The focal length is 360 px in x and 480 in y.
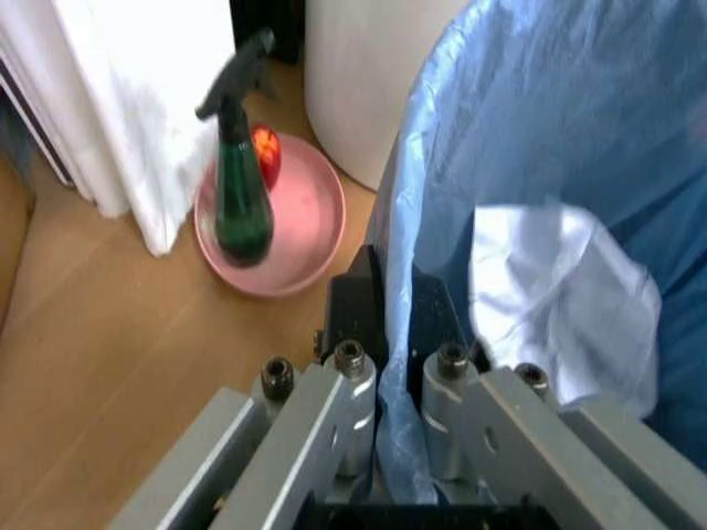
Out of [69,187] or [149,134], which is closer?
[149,134]

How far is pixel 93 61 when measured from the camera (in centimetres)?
30.7

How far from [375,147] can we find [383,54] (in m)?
0.110

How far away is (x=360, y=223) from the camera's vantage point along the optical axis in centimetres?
54.2

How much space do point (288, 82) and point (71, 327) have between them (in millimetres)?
429

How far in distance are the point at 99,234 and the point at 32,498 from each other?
0.772 feet

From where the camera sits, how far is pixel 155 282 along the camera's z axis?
0.456 meters

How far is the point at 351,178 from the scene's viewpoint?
57.2 centimetres

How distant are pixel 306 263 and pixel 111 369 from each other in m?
0.251

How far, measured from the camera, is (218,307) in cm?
45.8

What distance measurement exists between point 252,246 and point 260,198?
53 millimetres

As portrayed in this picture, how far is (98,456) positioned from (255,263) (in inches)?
9.21

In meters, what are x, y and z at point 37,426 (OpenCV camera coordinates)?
(-0.340, 0.129, 0.378)

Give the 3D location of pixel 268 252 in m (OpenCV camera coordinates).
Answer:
(-0.113, -0.015, 0.486)

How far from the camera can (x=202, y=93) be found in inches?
16.95

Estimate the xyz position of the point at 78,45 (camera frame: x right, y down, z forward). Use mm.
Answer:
(-230, -140, 295)

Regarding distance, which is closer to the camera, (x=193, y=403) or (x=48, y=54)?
(x=48, y=54)

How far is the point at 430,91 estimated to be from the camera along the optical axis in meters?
0.114

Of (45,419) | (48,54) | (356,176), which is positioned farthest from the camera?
(356,176)

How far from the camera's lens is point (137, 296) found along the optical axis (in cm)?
44.5

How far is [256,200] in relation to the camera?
16.59 inches

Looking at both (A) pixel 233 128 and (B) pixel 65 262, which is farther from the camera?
(B) pixel 65 262

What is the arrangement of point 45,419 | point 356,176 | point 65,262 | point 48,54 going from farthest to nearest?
point 356,176 → point 65,262 → point 45,419 → point 48,54
